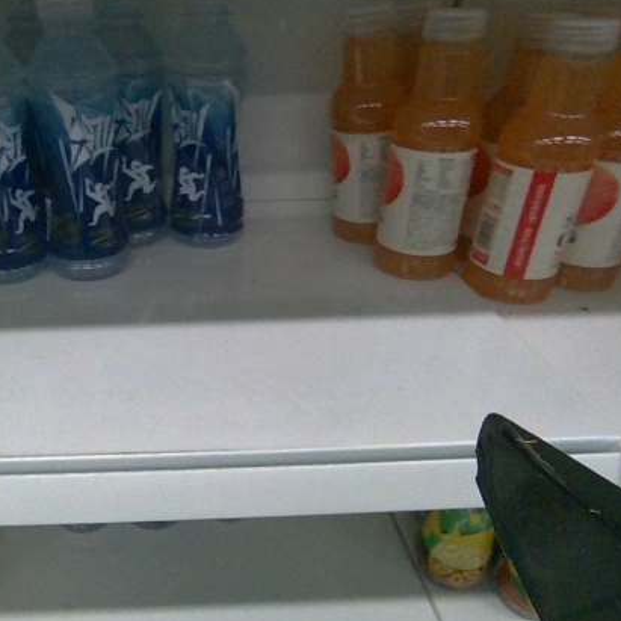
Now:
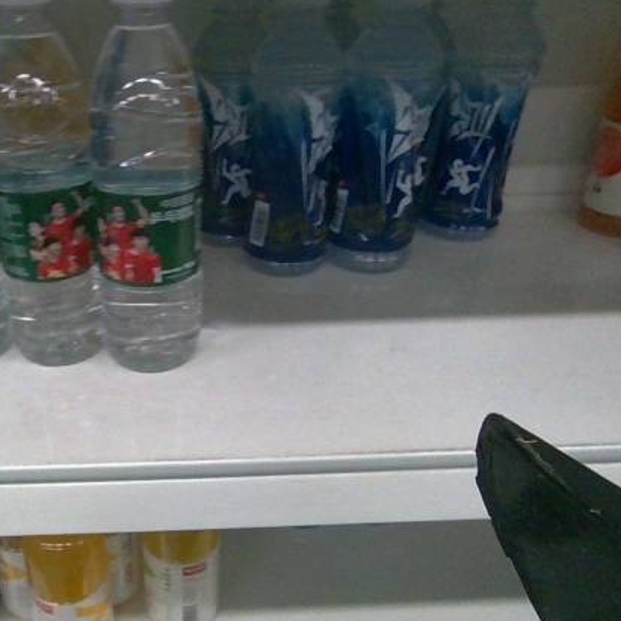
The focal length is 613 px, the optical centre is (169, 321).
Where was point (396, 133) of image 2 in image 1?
[72, 143]
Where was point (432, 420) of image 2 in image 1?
[6, 429]
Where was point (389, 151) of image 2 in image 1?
[70, 161]
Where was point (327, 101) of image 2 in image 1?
out of view
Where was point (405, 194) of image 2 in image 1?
[99, 202]
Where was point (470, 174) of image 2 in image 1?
[196, 181]
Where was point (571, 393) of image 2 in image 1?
[167, 403]
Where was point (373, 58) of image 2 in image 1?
[40, 69]
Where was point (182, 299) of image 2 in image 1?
out of view
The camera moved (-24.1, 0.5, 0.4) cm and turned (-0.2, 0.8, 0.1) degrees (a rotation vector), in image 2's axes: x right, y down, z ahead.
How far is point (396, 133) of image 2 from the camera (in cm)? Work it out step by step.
In image 1: (72, 143)
Lens distortion: small
With the camera's turn undone = (72, 143) rotated by (0.2, -0.8, -0.1) degrees = (63, 140)
Disparity in x = 63 - 396 = -333 px
Pixels from centre = 63 - 169 = -106 px
Depth = (focal length · move right - pixels from centre · move ahead) / disparity = (613 · (-24.1) - (-106) · 0.4) / (-333) = (-14773.3 - (-42.4)) / (-333) = -14730.9 / (-333) = 44.2 cm
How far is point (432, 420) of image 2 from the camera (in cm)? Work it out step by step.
In image 1: (6, 429)
Lens distortion: small
With the camera's turn undone = (6, 429) rotated by (0.2, -0.8, -0.1) degrees = (-3, 427)
Disparity in x = -3 - 432 = -435 px
Pixels from centre = -3 - 169 = -172 px
Depth = (focal length · move right - pixels from centre · move ahead) / disparity = (613 · (-24.1) - (-172) · 0.4) / (-435) = (-14773.3 - (-68.8)) / (-435) = -14704.5 / (-435) = 33.8 cm
